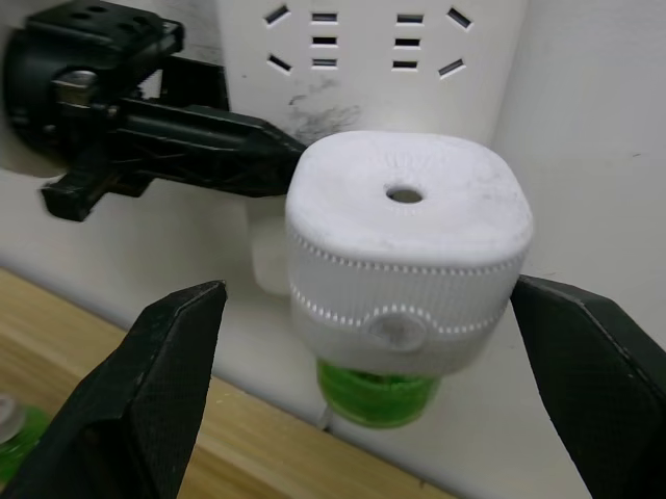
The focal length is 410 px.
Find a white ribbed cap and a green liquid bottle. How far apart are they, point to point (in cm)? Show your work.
White ribbed cap: at (403, 285), depth ≈ 8.4 cm
Green liquid bottle: at (376, 400), depth ≈ 11.9 cm
Gap across the image ≈ 3.7 cm
Depth gap = 11.9 - 8.4 = 3.5 cm
Distance = √(gap across the image² + depth gap²) = √(3.7² + 3.5²) = 5.1 cm
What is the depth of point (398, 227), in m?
0.09
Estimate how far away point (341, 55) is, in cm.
12.4
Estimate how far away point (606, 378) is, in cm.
6.6
